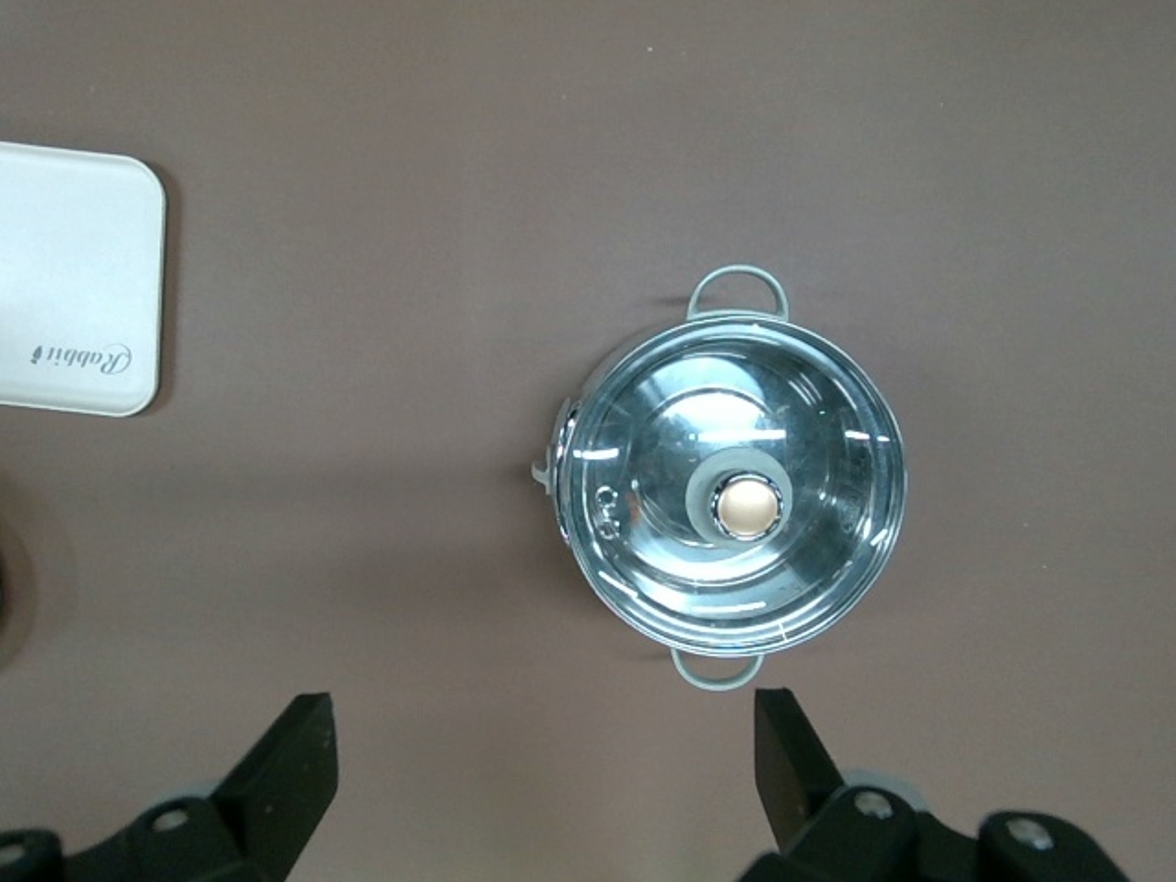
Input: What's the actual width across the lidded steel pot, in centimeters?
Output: 24
